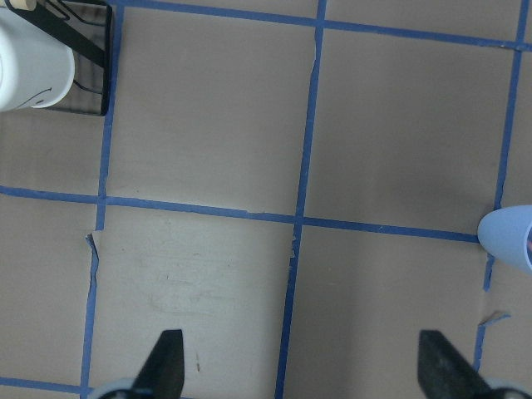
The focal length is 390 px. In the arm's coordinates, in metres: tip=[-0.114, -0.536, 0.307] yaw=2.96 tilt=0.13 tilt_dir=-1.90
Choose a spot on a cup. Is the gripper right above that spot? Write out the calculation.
Cup: at (504, 228)
Where the gripper would land: (276, 251)
Error right in the picture ≈ 0.242 m
Error up in the picture ≈ 0.026 m
Picture right, in the arm's axes = (cos(yaw), sin(yaw)) = (cos(2.96), sin(2.96)) = (-0.984, 0.181)
Picture up, in the arm's axes = (-sin(yaw), cos(yaw)) = (-0.181, -0.984)
Move = error right × picture right + error up × picture up = 0.242 × (-0.984, 0.181) + 0.026 × (-0.181, -0.984) = (-0.243, 0.018) m
Goal = tip + move = (-0.114, -0.536) + (-0.243, 0.018) = (-0.357, -0.518) m
Distance to move = √((-0.243)² + 0.018²) = 0.244 m
Lined up (within 0.02 m)? 0.244 ≥ 0.02, so no
